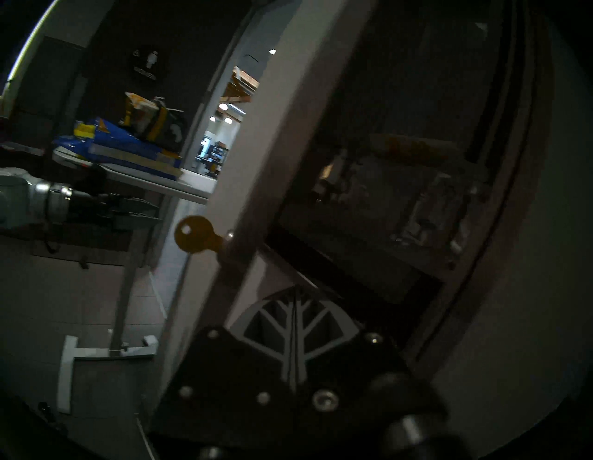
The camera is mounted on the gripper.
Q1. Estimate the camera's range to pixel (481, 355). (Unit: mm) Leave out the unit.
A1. 184

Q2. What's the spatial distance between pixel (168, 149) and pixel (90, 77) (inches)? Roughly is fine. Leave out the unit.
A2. 53

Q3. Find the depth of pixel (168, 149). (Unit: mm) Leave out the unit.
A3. 602

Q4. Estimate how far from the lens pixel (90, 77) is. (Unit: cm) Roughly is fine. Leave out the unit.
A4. 112

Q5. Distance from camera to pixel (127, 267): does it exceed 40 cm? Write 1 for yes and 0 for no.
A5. 1

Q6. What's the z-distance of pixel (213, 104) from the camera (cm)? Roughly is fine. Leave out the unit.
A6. 174

